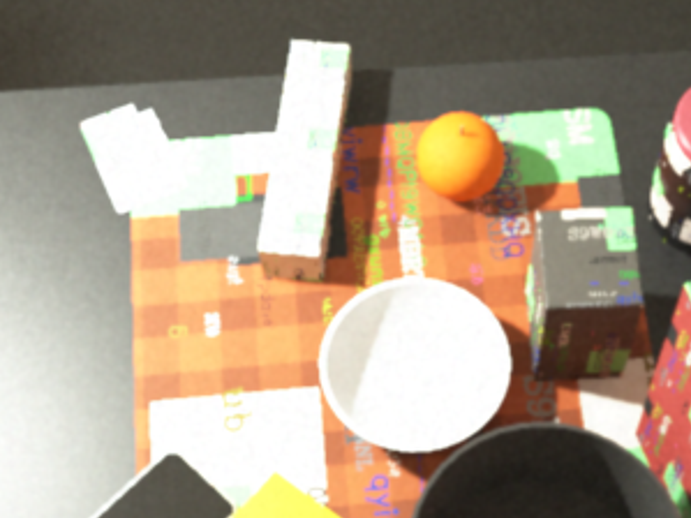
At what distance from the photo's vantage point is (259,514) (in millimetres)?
950

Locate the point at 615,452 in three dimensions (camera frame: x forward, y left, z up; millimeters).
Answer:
(933, -169, -120)

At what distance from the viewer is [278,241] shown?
1.07 metres

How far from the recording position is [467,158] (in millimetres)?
1080

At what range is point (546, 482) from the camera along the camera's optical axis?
1.01m

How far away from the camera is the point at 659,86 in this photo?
3.842 feet

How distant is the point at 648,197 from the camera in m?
1.12

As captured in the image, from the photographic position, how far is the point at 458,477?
0.96m

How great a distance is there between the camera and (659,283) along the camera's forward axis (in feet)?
3.57

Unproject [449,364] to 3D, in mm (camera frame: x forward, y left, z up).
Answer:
(1059, -73, -74)

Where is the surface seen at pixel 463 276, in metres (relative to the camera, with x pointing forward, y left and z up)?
(1.097, -0.086, -0.012)

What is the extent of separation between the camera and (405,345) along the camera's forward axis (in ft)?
3.50
